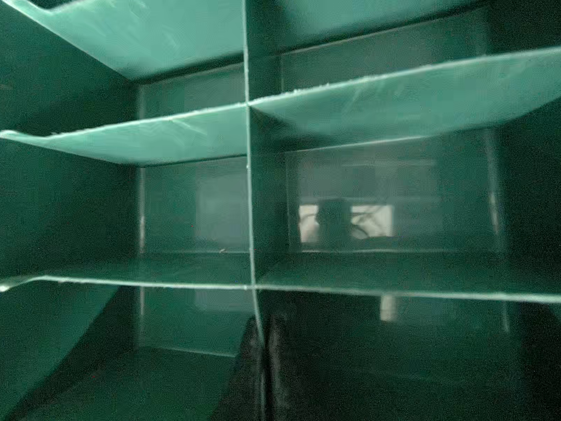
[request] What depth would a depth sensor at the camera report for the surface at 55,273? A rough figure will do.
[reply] 12 cm
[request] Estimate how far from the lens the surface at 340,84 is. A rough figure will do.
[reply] 8 cm
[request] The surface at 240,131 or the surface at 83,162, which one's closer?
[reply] the surface at 240,131
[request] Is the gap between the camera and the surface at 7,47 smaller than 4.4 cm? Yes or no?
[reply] no
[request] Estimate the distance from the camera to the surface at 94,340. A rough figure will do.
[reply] 15 cm
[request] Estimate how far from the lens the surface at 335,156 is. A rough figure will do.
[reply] 15 cm
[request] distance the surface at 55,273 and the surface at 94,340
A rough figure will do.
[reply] 6 cm
